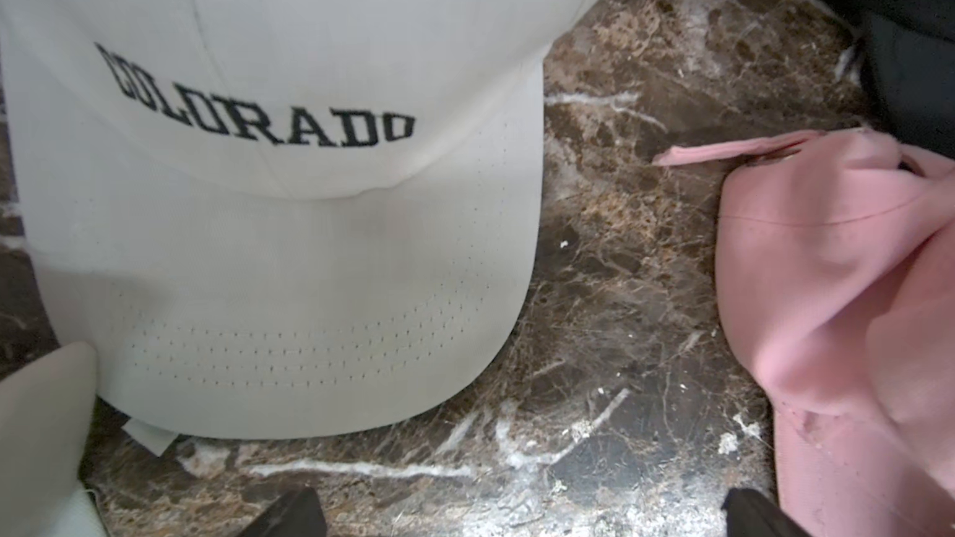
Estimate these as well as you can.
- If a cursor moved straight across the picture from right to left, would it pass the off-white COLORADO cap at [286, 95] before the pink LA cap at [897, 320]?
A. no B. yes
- A.
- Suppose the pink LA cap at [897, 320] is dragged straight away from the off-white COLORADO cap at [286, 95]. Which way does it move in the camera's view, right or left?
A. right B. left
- A.
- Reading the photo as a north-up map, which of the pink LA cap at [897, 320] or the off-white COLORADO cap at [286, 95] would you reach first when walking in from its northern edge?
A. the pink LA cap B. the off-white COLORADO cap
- B.
